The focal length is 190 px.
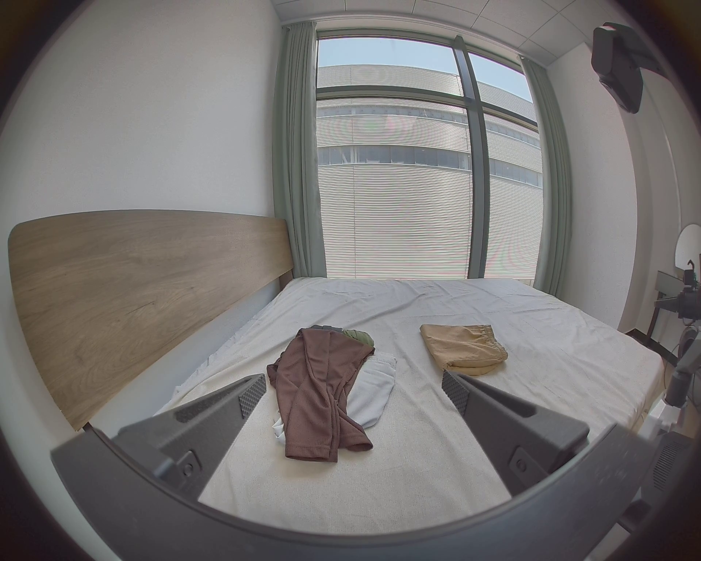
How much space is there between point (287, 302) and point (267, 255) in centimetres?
31.8

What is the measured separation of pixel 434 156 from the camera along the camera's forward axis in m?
1.353

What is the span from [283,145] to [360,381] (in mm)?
1575

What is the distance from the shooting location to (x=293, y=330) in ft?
2.346

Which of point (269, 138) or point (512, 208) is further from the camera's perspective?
point (512, 208)

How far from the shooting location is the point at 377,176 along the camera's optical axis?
4.631 ft

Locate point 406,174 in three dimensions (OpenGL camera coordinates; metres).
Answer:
(0.464, 0.880, -1.400)

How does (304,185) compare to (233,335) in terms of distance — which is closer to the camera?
(233,335)

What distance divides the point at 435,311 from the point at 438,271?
0.839 meters

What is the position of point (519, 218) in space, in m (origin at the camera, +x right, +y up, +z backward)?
(1.571, 0.583, -1.342)

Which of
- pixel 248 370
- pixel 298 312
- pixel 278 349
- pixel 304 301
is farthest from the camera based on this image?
pixel 304 301

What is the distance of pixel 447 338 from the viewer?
2.022ft

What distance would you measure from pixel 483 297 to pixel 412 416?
0.973 m

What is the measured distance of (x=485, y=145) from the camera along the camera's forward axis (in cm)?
118.9

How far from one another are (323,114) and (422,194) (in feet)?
3.564

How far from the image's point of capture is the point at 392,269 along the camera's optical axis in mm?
1590

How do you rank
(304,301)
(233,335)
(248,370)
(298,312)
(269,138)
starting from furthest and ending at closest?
(269,138), (304,301), (298,312), (233,335), (248,370)

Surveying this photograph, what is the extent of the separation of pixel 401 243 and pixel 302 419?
4.769 feet

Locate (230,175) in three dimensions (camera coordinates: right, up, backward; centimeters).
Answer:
(-60.1, 52.9, -77.3)

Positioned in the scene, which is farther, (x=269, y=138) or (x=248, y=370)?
(x=269, y=138)

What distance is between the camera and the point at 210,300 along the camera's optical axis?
588 mm

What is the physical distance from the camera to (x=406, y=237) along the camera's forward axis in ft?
5.004

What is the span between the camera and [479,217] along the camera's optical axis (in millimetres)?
1400
